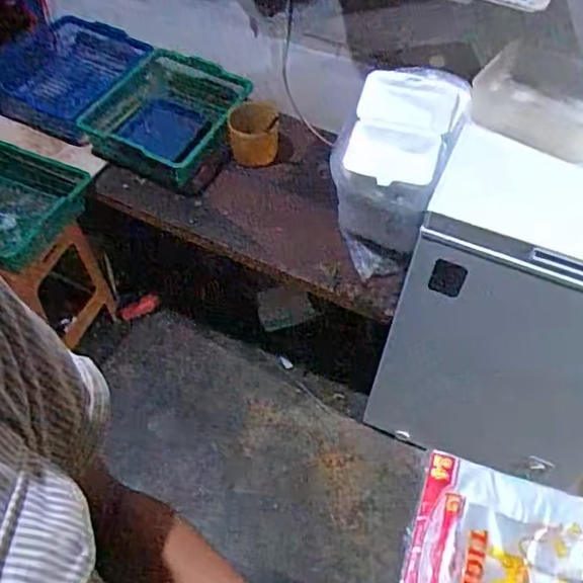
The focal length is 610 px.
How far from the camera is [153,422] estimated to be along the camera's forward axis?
1.74m

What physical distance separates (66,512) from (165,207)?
4.334 feet

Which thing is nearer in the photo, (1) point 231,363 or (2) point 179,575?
(2) point 179,575

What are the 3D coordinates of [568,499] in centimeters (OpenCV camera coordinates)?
(32.8, 24.6, 71.8)

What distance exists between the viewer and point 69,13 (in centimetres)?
170.6

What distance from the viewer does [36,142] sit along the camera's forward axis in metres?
1.58

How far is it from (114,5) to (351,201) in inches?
37.72

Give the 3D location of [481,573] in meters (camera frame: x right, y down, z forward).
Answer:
(0.202, 0.300, 0.647)

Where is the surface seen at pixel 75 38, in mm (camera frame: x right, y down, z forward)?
(-618, -723, 1737)

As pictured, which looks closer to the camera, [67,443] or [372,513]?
[67,443]

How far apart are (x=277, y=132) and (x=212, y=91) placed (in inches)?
11.37

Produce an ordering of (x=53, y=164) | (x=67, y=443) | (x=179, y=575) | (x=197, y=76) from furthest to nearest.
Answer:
(x=197, y=76), (x=53, y=164), (x=179, y=575), (x=67, y=443)

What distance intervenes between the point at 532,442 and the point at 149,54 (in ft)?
4.77

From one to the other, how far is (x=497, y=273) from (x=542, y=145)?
11.67 inches

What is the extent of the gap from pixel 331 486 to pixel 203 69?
119.7 cm

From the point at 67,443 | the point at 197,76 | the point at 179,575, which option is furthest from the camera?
the point at 197,76

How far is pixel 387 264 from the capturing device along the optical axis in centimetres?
142.3

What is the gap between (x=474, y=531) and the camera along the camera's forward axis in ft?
2.18

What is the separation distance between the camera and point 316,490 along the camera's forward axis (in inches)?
64.37

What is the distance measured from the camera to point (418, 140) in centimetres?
124.4

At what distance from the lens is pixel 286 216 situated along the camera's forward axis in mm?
1571

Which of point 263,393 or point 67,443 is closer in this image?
point 67,443

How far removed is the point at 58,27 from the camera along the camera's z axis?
1712 millimetres
